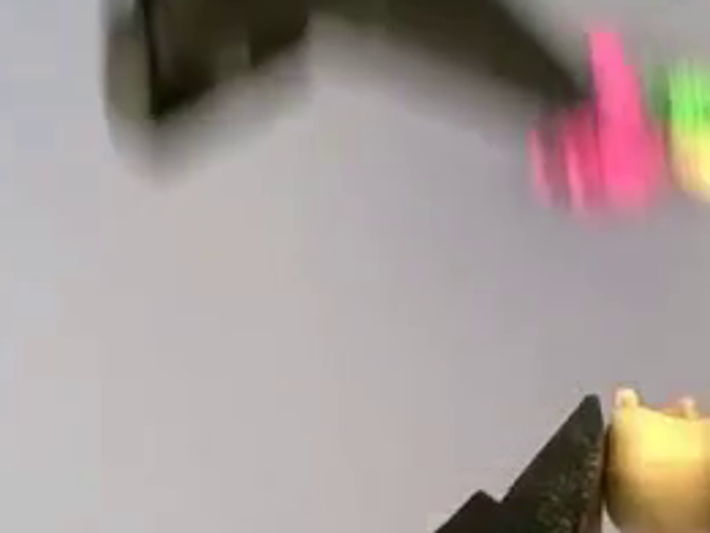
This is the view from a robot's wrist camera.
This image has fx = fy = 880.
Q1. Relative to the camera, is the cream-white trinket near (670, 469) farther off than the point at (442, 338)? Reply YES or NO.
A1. NO

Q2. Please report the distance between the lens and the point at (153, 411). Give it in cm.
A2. I'd estimate 36.0 cm.

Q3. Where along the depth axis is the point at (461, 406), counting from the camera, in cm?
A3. 31.1 cm or so.

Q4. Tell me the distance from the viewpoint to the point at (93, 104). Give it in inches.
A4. The depth is 16.2 in.

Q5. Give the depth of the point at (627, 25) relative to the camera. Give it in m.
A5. Its depth is about 0.319 m.

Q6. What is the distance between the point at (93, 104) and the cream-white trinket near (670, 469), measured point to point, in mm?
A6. The distance is about 364 mm.

